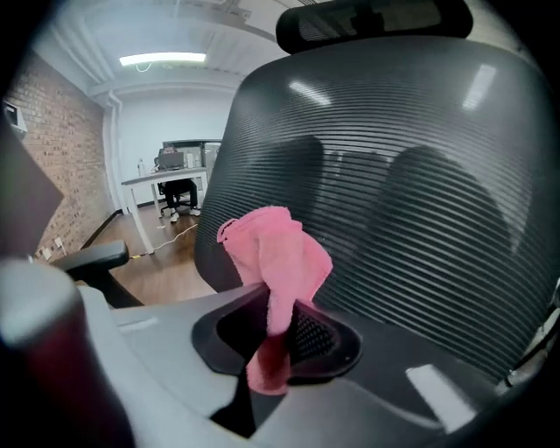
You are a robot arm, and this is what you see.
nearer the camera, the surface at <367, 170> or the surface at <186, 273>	The surface at <367, 170>
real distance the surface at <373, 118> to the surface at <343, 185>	59 millimetres
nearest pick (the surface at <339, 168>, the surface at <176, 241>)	The surface at <339, 168>
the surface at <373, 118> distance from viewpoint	72 millimetres
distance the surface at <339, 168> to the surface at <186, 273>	1241 millimetres
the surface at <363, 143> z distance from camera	79 millimetres
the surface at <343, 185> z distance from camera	89 millimetres
